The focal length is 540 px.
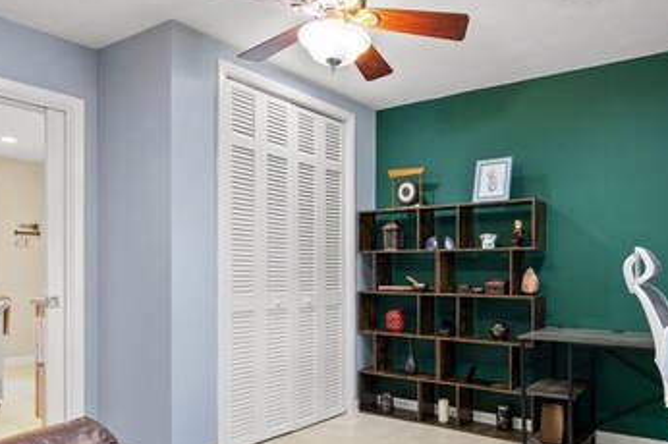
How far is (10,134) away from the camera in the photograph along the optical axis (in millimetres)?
5905

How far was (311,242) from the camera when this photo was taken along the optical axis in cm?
418

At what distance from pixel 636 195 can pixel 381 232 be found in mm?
2051

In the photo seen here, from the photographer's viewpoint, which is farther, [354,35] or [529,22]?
[529,22]

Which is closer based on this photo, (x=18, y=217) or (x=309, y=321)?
(x=309, y=321)

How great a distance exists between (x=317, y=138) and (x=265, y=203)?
2.56ft

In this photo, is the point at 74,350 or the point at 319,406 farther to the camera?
the point at 319,406

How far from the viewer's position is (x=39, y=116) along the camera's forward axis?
5124mm

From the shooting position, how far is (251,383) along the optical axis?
11.9ft

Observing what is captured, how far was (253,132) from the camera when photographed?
12.3 ft

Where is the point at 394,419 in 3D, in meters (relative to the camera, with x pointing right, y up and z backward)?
(0.50, -1.57, -4.16)

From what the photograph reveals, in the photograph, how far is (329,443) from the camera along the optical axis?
3.63m

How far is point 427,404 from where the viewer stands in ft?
13.7

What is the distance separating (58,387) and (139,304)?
77 centimetres

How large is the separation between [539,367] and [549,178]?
1.36 m

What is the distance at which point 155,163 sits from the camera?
10.8 feet

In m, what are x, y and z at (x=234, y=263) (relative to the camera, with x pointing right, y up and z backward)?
(-0.62, -0.28, -3.58)

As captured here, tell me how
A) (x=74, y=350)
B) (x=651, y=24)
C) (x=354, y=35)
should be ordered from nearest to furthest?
(x=354, y=35) < (x=651, y=24) < (x=74, y=350)

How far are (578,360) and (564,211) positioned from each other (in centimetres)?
104

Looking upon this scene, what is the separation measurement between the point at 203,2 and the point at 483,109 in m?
2.18

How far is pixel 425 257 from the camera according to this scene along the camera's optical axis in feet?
14.4

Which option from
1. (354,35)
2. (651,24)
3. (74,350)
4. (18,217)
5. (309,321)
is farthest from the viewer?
(18,217)

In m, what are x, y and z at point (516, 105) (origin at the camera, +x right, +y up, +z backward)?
(1.39, 0.87, -3.95)
